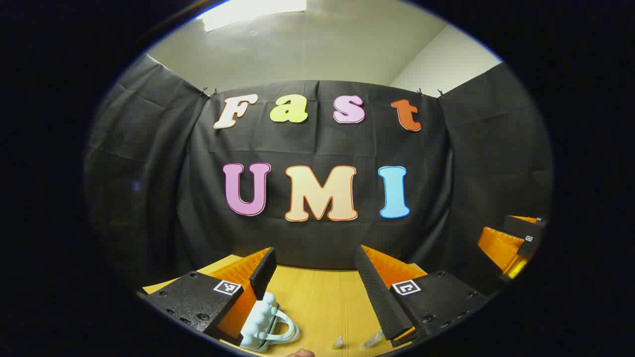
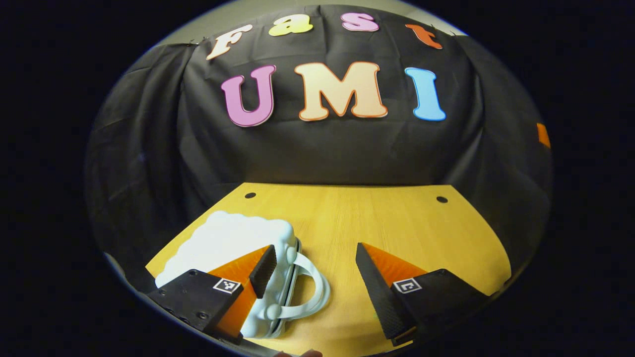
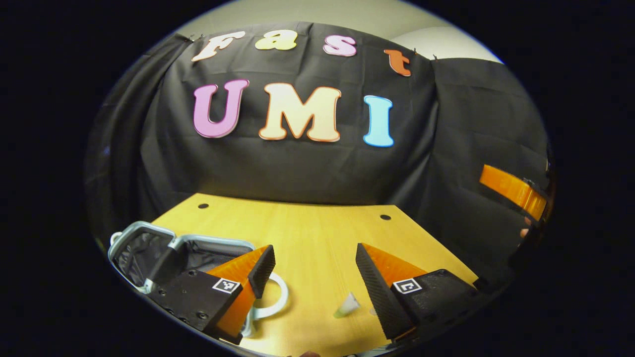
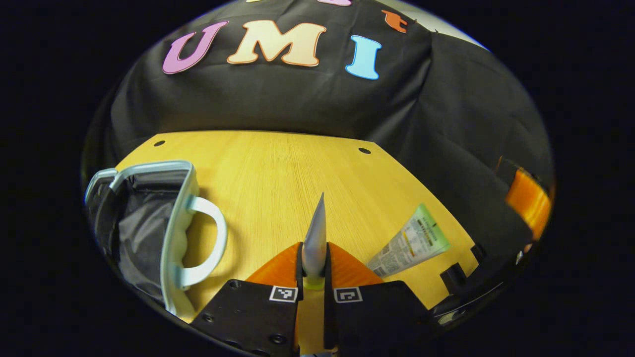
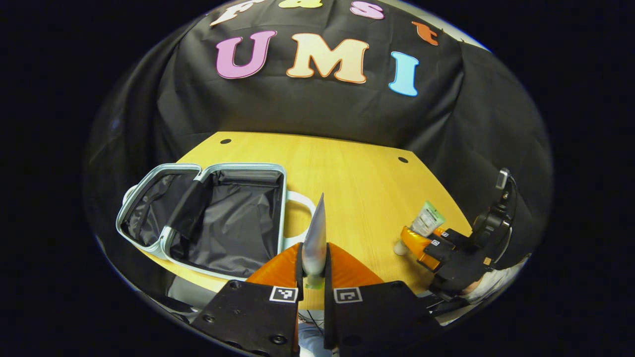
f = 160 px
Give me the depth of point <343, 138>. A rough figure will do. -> 0.78 m.
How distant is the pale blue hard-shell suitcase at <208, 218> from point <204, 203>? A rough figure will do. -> 0.05 m.
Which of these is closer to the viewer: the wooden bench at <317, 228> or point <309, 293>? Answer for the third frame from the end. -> Point <309, 293>.
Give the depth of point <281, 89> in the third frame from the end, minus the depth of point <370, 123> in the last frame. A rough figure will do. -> -0.14 m.
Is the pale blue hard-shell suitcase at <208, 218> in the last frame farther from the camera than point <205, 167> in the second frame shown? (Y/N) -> N.
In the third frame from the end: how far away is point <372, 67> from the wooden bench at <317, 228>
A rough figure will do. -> 0.91 m.
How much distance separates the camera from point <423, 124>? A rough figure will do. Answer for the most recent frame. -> 0.70 m.
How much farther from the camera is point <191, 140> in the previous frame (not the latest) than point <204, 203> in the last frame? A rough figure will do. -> 0.12 m.
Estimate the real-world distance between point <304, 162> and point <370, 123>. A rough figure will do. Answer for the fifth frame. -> 0.43 m.
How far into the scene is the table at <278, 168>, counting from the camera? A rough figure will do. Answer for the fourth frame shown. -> 0.39 m.
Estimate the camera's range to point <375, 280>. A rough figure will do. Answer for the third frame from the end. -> 0.08 m.
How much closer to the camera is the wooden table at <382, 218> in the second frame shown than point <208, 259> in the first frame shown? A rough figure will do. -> 0.29 m.
